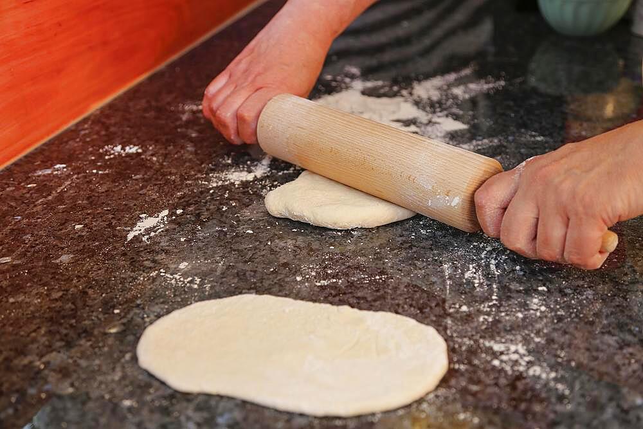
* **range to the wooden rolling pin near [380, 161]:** 0.93 m.
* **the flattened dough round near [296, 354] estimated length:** 0.24 m.
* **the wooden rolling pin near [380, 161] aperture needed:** 0.07 m.
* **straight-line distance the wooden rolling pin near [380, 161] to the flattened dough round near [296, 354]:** 0.23 m.
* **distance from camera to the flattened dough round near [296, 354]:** 0.78 m.
